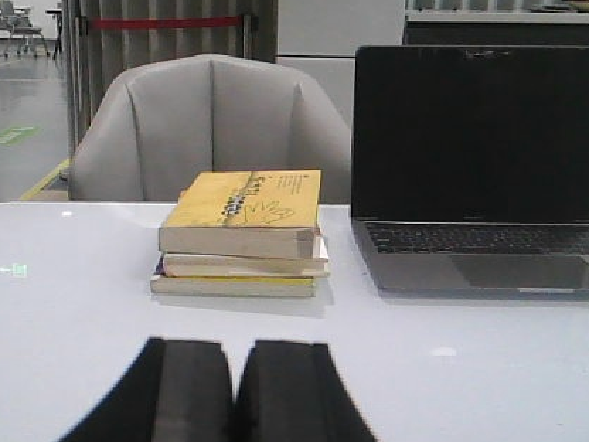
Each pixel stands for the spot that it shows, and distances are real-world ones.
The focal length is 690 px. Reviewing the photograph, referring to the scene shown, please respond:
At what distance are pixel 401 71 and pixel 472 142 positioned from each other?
0.386 ft

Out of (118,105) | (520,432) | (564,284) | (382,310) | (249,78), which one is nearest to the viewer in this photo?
(520,432)

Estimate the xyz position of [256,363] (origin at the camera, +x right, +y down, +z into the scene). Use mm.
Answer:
(-6, 22, 107)

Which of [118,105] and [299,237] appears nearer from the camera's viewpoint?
[299,237]

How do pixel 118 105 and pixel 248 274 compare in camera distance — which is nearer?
pixel 248 274

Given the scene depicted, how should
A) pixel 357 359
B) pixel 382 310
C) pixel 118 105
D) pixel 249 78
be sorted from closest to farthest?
pixel 357 359 → pixel 382 310 → pixel 118 105 → pixel 249 78

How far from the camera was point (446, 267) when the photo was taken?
70.5cm

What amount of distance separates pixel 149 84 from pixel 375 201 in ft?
1.635

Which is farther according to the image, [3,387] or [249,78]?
[249,78]

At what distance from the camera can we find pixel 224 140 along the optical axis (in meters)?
1.195

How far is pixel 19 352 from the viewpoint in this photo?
1.733 ft

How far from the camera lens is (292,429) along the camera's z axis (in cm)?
9.0

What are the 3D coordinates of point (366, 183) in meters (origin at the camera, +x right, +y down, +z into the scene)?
(0.084, -0.044, 0.833)

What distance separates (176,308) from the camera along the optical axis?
613 millimetres

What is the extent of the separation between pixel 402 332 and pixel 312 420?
50.6 cm

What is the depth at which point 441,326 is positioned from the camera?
0.601m

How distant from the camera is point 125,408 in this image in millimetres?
93

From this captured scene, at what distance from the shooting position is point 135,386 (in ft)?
0.327

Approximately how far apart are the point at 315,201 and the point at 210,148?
0.536 m

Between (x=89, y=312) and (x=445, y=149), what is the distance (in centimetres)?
45.6

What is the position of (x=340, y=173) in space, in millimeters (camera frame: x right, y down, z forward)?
(72, -75, 1110)

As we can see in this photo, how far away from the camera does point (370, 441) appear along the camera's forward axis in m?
0.091

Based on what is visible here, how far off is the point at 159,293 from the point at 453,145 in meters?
0.397
